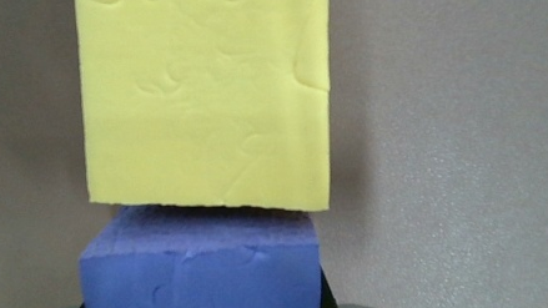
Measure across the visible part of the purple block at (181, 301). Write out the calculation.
True size ~ 5.5 cm
Edges: (85, 301), (318, 301)
Size in pixels = 318 - 85 = 233 px
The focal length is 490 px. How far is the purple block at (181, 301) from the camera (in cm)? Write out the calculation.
Depth = focal length * true size / size in pixels = 490 * 5.5 / 233 = 11.6 cm
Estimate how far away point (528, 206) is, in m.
0.162
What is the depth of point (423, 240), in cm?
16.7
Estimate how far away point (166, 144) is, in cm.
11.4
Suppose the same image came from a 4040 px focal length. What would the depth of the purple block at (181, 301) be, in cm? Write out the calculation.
Depth = focal length * true size / size in pixels = 4040 * 5.5 / 233 = 95.4 cm
